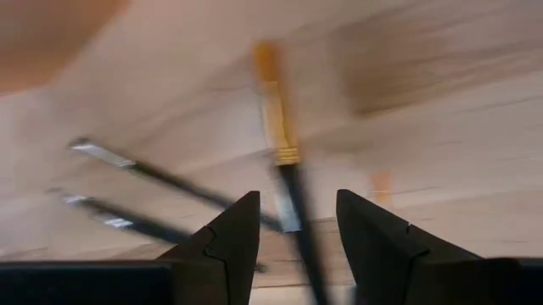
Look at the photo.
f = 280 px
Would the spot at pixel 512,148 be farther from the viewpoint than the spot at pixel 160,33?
nope
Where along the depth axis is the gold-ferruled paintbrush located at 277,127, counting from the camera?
128mm
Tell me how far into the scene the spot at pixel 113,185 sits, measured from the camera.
191mm
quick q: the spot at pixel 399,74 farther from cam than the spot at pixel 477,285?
yep
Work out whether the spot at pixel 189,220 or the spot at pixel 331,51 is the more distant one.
the spot at pixel 189,220
